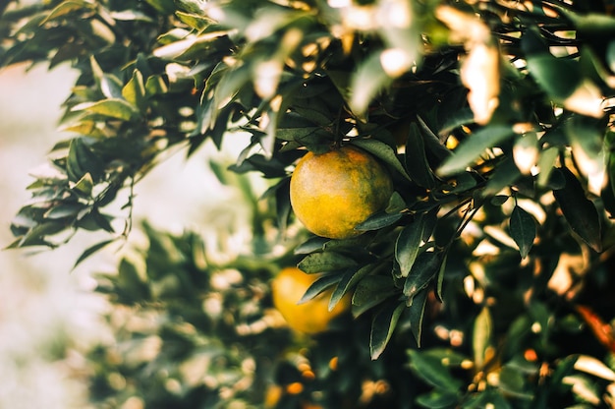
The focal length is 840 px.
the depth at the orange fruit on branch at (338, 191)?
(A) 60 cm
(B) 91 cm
A
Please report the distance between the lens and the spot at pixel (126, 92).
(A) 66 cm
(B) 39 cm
A
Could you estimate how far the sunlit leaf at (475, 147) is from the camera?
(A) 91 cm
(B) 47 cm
B
